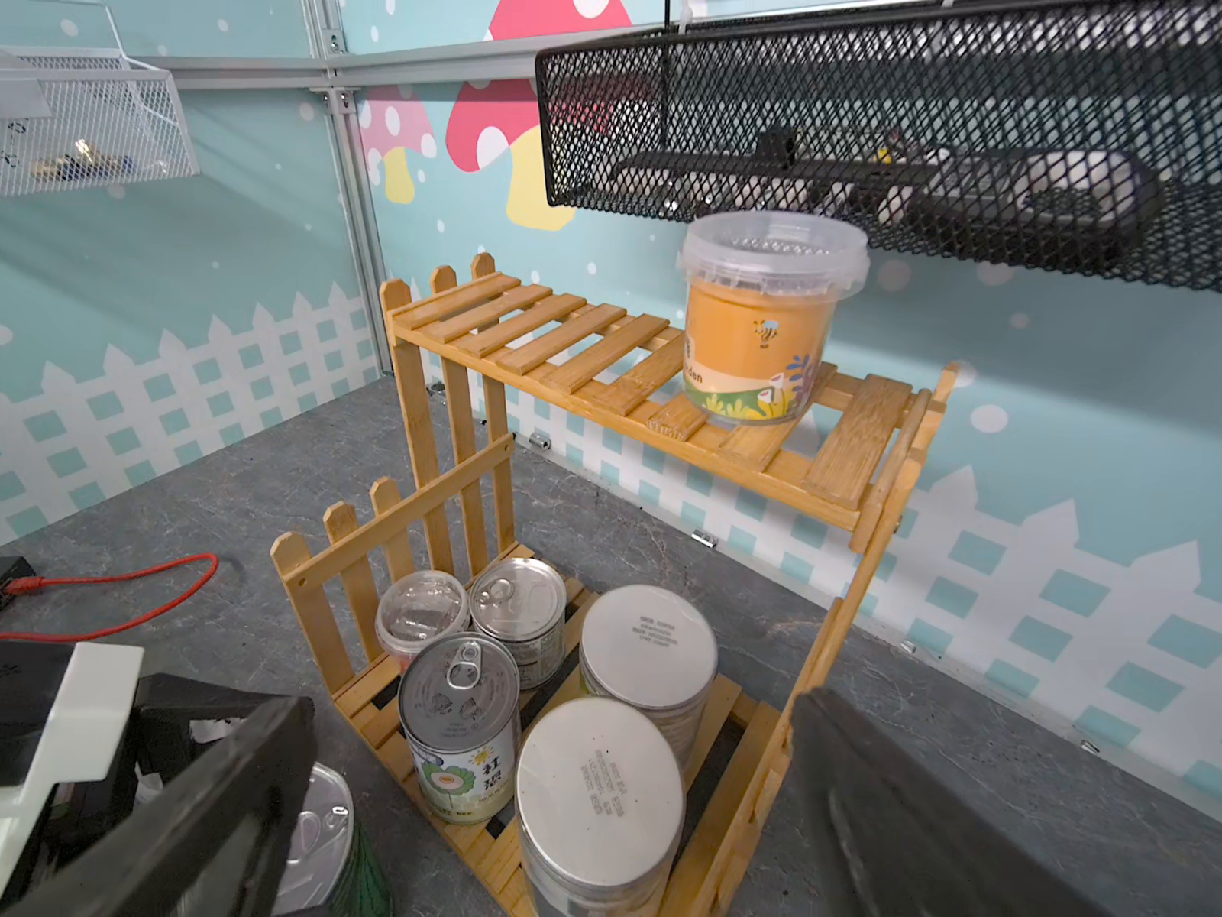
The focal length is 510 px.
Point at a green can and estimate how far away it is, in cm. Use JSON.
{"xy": [334, 870], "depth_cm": 23.5}
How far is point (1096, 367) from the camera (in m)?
0.337
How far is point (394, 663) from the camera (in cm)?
42.9
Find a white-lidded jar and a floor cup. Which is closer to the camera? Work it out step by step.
White-lidded jar: at (598, 785), depth ~ 25.7 cm
Floor cup: at (771, 265), depth ~ 17.9 cm
Depths: 17.9 < 25.7
Answer: floor cup
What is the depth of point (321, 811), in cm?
25.5
